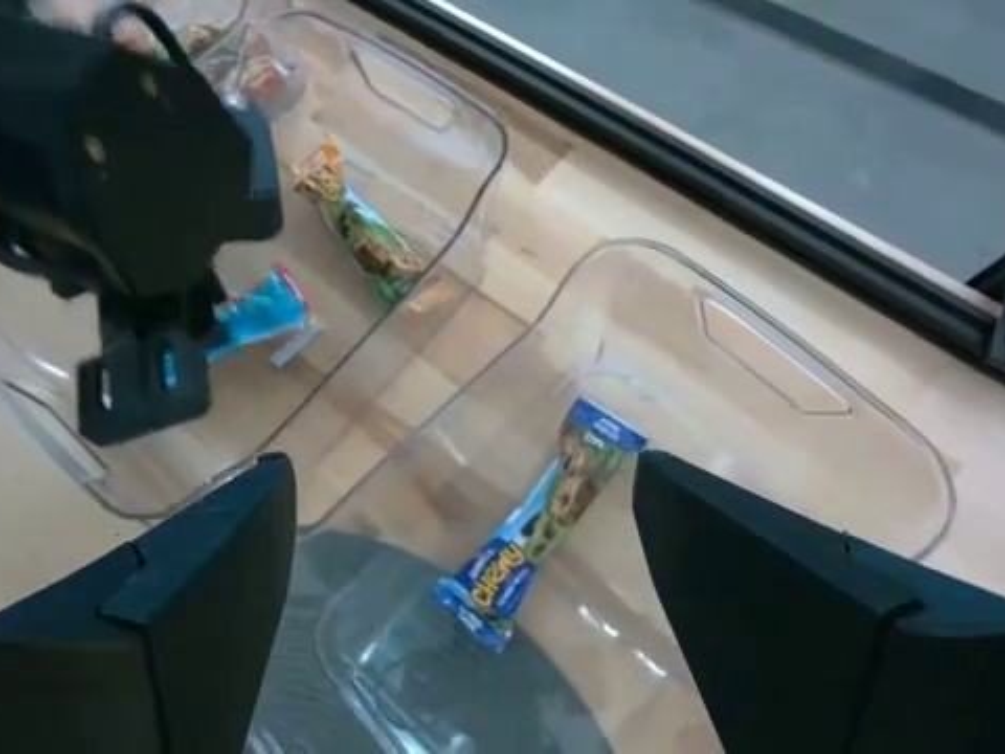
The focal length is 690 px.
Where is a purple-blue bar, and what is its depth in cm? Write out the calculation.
Position in the image: (543, 524)
Endpoints: (463, 625), (611, 415)
Size in the image = sqrt((611 - 463)^2 + (625 - 415)^2) = 257 px
True size ≈ 13.2 cm
Depth = focal length * true size / size in the image = 690 * 13.2 / 257 = 35.4 cm
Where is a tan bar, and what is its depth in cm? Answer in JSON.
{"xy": [359, 235], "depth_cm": 41.4}
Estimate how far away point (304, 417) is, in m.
0.40
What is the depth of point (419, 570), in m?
0.36
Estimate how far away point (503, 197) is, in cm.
43.9
